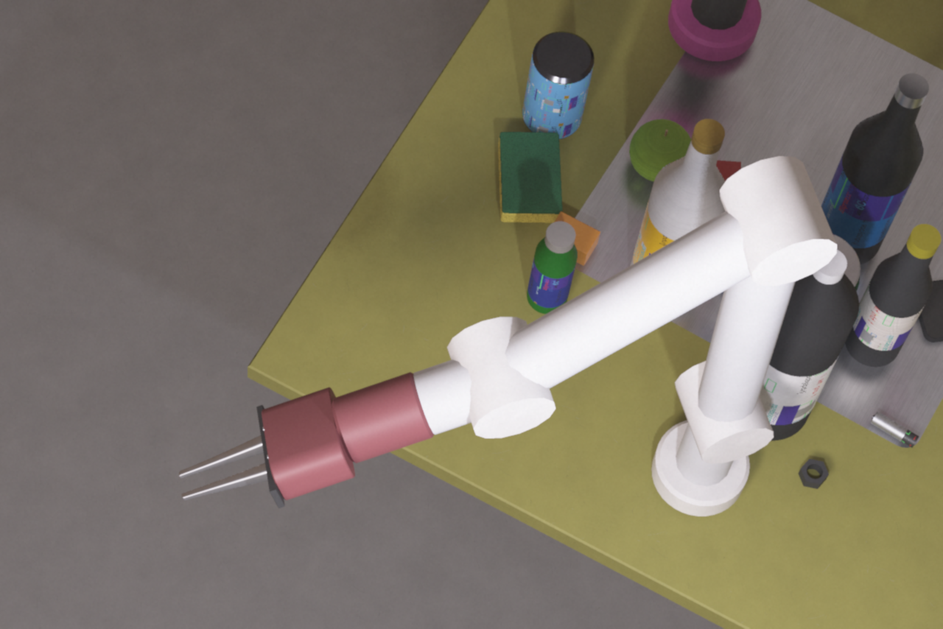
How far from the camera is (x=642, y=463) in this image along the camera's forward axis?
239.8 centimetres

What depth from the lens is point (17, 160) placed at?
3.55 metres

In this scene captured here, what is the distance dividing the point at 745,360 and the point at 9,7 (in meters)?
1.94

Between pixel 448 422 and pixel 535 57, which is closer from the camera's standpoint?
pixel 448 422

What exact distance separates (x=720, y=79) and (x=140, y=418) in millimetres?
1149

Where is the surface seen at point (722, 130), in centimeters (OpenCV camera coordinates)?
(24.0, -17.6, 223.1)

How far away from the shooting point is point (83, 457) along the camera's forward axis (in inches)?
131.60

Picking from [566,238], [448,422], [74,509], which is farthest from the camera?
[74,509]

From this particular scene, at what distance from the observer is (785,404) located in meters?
2.34

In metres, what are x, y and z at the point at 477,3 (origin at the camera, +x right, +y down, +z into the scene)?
(0.010, -0.499, 3.745)

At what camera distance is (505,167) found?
2515mm

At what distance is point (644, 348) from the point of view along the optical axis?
245.8 cm

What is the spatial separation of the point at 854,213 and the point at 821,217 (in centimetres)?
55.5

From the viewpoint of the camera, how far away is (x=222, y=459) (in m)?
2.04

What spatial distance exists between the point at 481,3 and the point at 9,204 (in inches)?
32.24

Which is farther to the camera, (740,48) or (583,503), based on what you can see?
(740,48)

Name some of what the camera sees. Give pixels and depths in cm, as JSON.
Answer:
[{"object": "can", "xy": [558, 84], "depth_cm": 246.2}, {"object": "sponge", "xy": [530, 177], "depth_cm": 251.2}]

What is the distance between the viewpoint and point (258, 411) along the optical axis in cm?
205.1
